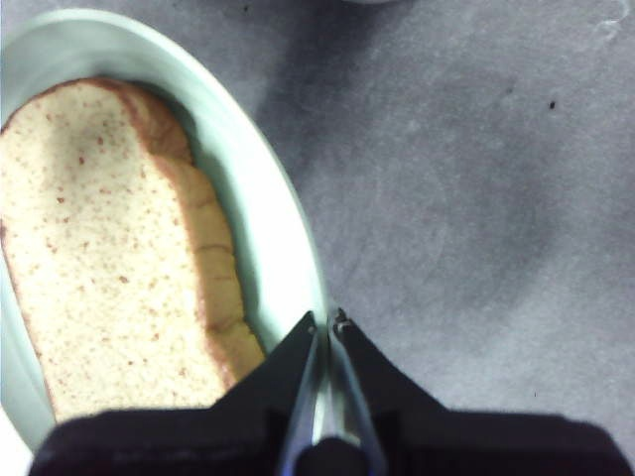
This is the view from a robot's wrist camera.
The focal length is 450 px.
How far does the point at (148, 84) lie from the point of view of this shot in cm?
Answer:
It's about 15.3 cm away.
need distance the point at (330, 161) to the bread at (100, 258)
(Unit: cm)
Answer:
roughly 16.3 cm
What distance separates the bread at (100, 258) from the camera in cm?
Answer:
That's 16.8 cm.
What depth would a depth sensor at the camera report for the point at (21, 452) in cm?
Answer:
It's roughly 17.9 cm from the lens.
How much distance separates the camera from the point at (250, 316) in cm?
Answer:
16.5 cm from the camera.
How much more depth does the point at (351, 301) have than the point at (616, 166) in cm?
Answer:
That's about 4.9 cm.
